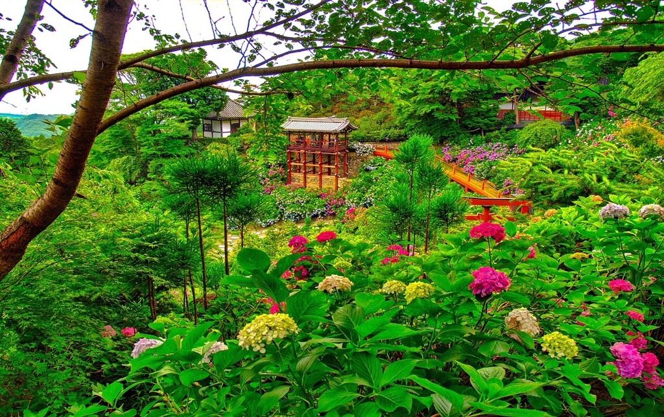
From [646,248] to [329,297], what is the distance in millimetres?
1041

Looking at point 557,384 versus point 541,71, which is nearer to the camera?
point 557,384

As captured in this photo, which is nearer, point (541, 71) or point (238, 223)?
point (541, 71)

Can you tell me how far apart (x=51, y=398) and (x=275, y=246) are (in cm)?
192

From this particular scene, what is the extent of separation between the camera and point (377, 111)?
18.2m

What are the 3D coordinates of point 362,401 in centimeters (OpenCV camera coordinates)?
(5, 29, 54)

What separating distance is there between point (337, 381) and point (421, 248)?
8.51 ft

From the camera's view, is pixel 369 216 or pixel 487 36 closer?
pixel 487 36

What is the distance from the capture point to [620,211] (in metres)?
1.24

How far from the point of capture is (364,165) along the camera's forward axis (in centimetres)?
1374

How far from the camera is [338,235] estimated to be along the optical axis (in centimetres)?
371

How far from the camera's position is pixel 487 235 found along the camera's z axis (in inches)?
37.5

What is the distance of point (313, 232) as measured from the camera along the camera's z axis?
9.62ft

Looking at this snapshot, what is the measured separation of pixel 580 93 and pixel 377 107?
58.3 feet

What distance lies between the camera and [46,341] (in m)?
1.57

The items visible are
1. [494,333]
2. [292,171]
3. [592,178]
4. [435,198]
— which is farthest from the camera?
[292,171]

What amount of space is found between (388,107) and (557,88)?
17.1 meters

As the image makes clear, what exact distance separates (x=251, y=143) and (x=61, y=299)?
1.33 metres

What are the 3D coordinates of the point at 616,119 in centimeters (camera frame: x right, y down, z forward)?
(576, -180, 721)

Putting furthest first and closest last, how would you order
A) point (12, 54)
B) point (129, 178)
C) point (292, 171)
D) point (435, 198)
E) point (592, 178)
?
point (292, 171) → point (129, 178) → point (592, 178) → point (435, 198) → point (12, 54)

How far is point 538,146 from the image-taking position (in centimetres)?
974

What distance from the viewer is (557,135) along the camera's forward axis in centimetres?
998

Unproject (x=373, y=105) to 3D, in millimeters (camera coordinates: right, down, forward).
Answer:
(2152, -5305, 18328)
